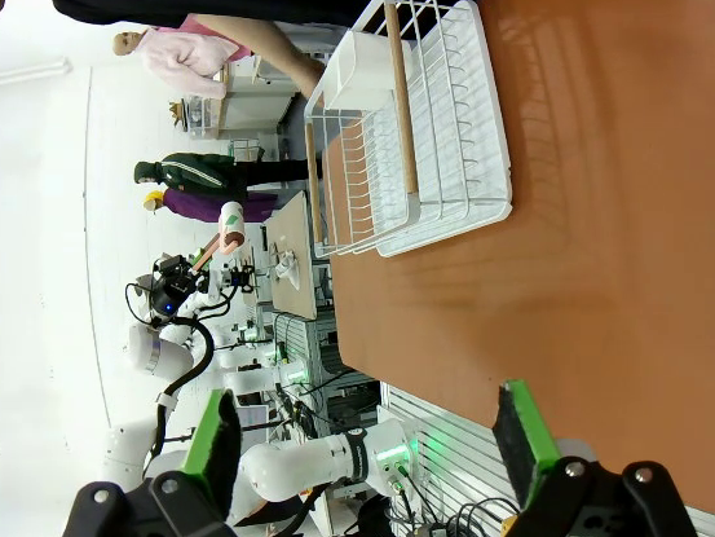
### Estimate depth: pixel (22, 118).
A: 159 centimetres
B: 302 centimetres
B: 302 centimetres

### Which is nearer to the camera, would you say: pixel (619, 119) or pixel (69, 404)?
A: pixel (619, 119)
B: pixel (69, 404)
A: pixel (619, 119)

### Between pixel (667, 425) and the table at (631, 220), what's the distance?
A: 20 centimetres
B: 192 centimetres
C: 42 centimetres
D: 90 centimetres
A: 20 centimetres

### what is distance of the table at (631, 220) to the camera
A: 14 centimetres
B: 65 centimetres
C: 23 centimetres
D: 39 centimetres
D: 39 centimetres

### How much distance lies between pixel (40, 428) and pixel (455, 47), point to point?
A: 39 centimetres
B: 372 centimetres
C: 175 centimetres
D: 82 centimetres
B: 372 centimetres

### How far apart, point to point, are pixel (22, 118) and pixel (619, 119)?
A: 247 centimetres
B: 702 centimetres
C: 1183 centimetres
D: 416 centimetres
D: 416 centimetres

